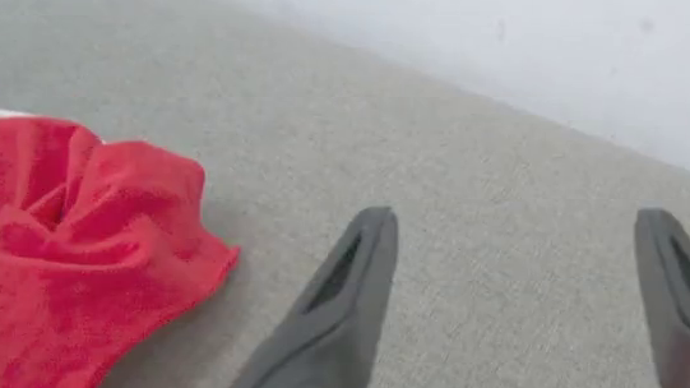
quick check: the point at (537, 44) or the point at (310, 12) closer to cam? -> point at (537, 44)
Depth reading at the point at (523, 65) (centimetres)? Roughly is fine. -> 52
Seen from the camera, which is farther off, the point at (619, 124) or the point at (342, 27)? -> point at (342, 27)
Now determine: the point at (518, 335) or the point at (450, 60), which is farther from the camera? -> point at (450, 60)
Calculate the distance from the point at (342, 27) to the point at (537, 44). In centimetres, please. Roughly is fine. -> 21
